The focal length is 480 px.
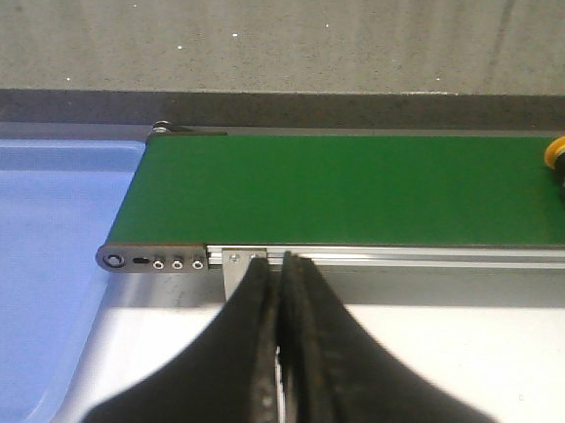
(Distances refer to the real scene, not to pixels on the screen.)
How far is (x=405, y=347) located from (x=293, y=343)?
30.1 cm

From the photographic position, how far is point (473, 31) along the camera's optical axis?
60.7cm

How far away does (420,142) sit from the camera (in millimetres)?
454

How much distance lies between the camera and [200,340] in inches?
3.17

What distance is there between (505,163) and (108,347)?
1.203 feet

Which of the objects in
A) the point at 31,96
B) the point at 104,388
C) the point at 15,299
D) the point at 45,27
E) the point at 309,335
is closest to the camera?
the point at 309,335

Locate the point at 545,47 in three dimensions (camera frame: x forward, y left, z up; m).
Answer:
(0.566, -0.315, 0.197)

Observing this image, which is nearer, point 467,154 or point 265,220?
point 265,220

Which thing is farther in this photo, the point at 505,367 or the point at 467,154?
the point at 467,154

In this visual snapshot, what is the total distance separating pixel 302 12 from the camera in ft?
2.20

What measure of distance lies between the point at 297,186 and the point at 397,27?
338 millimetres

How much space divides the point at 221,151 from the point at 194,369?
1.265ft

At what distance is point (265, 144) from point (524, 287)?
0.26 metres

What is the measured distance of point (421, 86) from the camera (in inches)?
19.35

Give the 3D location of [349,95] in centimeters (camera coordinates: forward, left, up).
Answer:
(48.3, -6.9, 11.9)

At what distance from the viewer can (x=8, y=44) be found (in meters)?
0.58

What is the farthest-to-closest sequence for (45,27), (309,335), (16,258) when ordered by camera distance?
(45,27)
(16,258)
(309,335)

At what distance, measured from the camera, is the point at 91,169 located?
0.53m

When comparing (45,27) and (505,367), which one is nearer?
(505,367)

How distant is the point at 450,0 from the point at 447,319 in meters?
0.53

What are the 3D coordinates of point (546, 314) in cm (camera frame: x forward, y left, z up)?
(39.6, -21.4, -8.3)

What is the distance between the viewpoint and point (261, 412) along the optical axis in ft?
0.22

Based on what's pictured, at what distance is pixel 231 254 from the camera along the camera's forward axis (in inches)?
14.10
